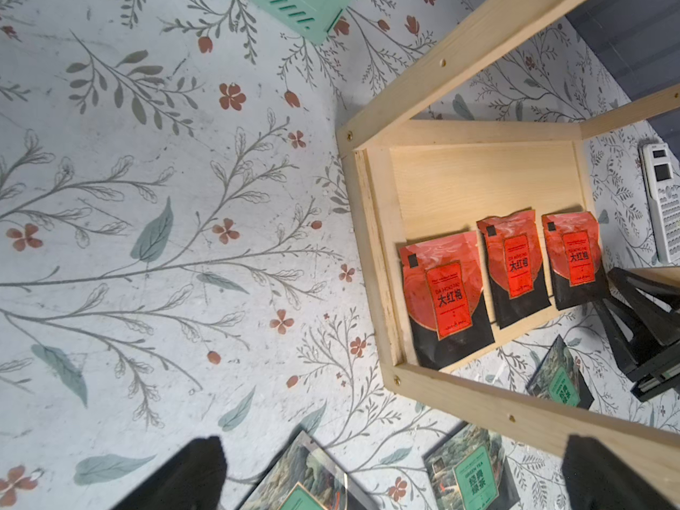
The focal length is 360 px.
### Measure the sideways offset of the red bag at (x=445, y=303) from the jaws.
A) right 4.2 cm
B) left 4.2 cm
A

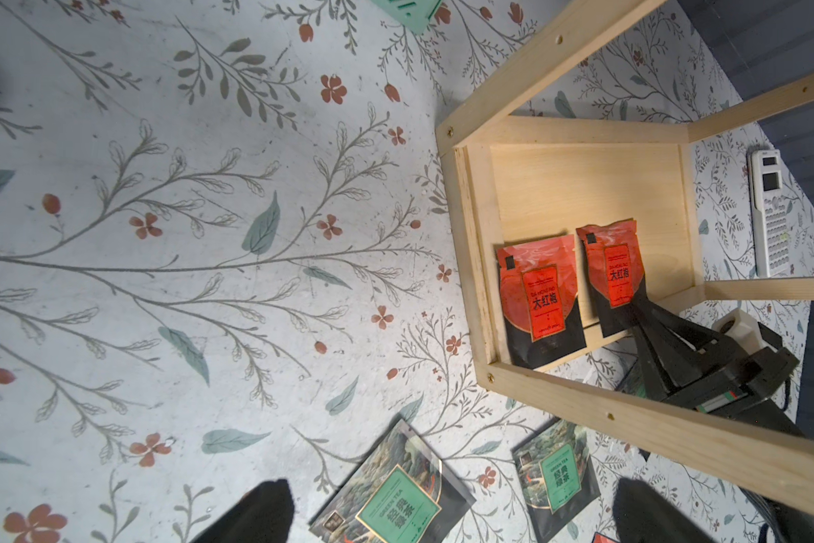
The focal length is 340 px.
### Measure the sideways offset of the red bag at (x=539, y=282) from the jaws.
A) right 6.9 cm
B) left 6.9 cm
A

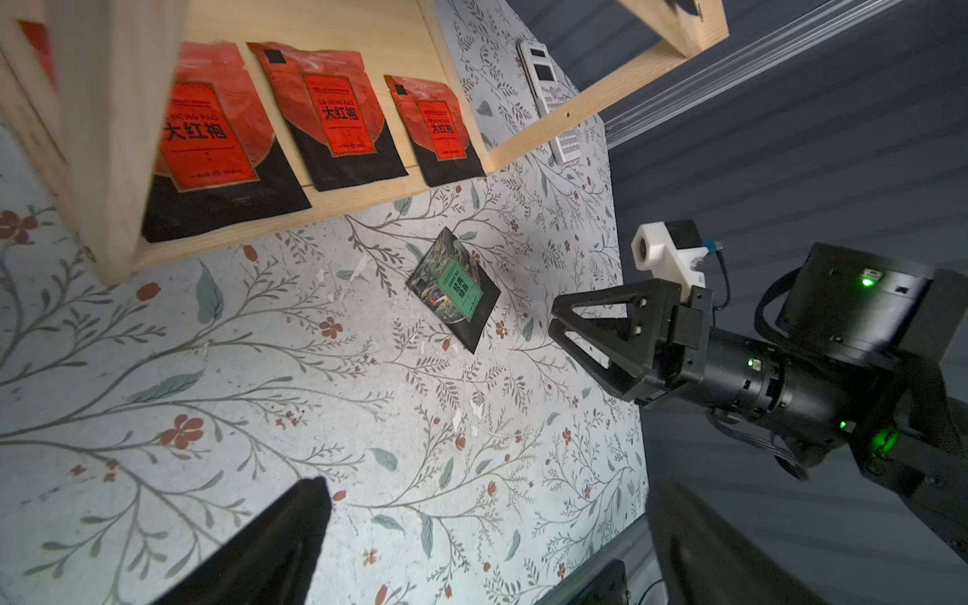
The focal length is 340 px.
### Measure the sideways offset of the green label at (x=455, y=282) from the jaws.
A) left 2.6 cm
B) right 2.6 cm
A

